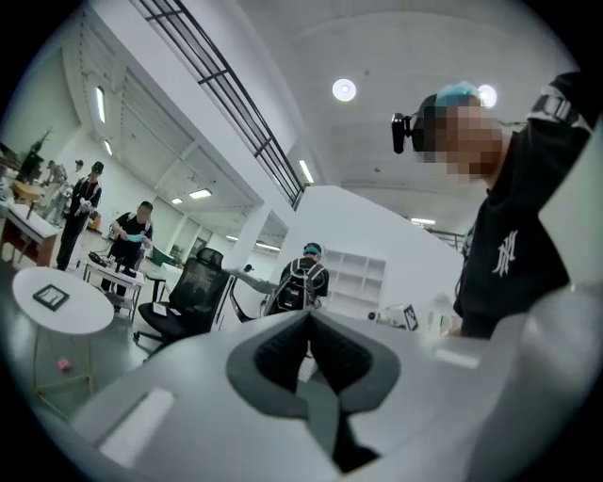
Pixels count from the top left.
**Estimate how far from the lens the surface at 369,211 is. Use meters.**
Roughly 2.646m from the viewpoint.

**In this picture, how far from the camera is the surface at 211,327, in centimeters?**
Looks like 122.4cm.

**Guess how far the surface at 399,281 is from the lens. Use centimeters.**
The depth is 190.9cm.

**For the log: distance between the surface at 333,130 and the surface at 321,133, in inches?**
Best guess: 14.6in.

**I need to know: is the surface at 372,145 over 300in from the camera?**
No

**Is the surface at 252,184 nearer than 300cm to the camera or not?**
Yes

